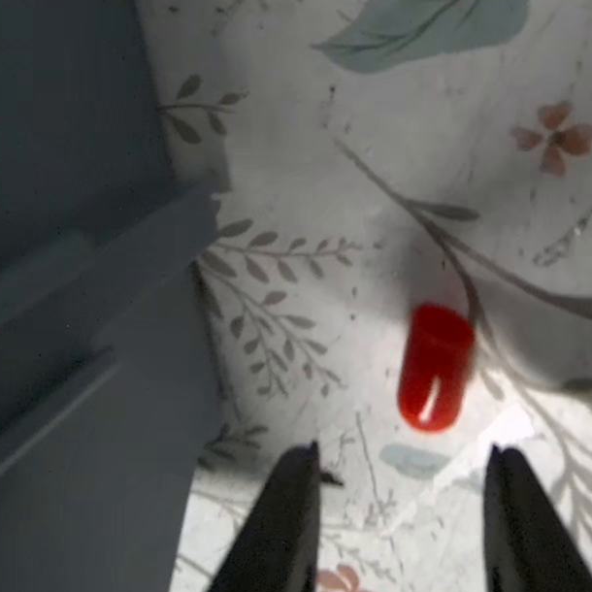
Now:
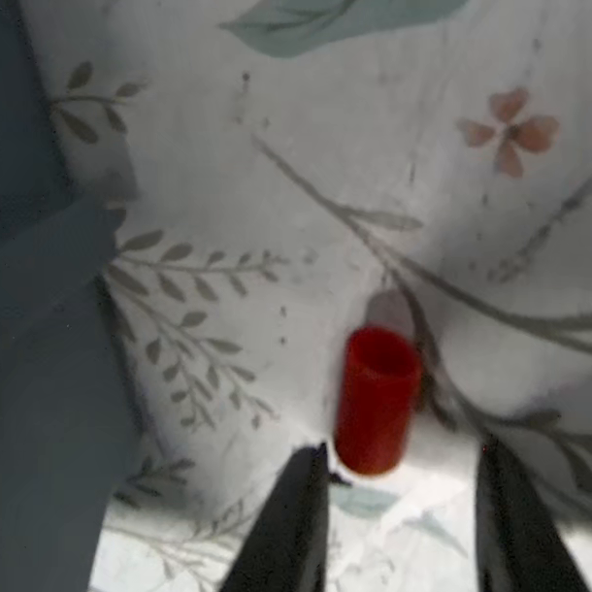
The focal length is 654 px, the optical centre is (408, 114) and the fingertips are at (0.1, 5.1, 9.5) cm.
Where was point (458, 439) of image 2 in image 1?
[504, 405]
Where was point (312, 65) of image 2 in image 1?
[389, 80]
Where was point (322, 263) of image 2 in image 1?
[390, 248]
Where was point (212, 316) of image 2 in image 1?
[291, 295]
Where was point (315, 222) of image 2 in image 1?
[386, 213]
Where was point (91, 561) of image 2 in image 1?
[183, 514]
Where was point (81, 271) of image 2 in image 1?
[190, 250]
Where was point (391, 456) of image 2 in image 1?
[447, 418]
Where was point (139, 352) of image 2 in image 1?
[224, 328]
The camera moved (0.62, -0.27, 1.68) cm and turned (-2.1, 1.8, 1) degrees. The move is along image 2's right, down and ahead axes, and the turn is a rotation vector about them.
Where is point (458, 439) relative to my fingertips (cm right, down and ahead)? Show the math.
Match in image 1: (504, 405)
Lens distortion: small
Corrected for the turn = (504, 405) rotated by (2.1, -1.8, -1) degrees = (487, 374)
Disparity in y = 374 - 439 = -65 px
Pixels from centre = 374 - 114 = 260 px
Depth = (focal length · move down - pixels from centre · move ahead) / disparity = (654 · (-0.27) - 260 · 1.68) / (-65) = (-176.58 - 436.8) / (-65) = -613.38 / (-65) = 9.4 cm
Right of the camera ≈ 0.7 cm
Down from the camera ≈ 4.4 cm
From the fingertips = (right, down, depth) - fingertips = (0.7, 4.4, 9.4) - (0.1, 5.1, 9.5) = (0.6, -0.7, -0.1) cm
Between the fingers? yes
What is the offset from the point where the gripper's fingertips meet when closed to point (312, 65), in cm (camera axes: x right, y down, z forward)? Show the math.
Match in image 1: (389, 80)
Lens distortion: small
Corrected for the turn = (389, 80) rotated by (2.1, -1.8, -1) degrees = (368, 56)
Disparity in x = 368 - 312 = 56 px
Pixels from centre = 368 - 408 = -40 px
Depth = (focal length · move right - pixels from centre · move ahead) / disparity = (654 · 0.62 - (-40) · 1.68) / 56 = (405.48 - (-67.2)) / 56 = 472.68 / 56 = 8.4 cm
Right of the camera = (x - centre x) · depth / focal length = (312 - 408) · 8.4 / 654 = -1.2 cm
Down from the camera = (y - centre y) · depth / focal length = (65 - 114) · 8.4 / 654 = -0.6 cm
From the fingertips = (right, down, depth) - fingertips = (-1.2, -0.6, 8.4) - (0.1, 5.1, 9.5) = (-1.3, -5.7, -1.1) cm
Between the fingers? no
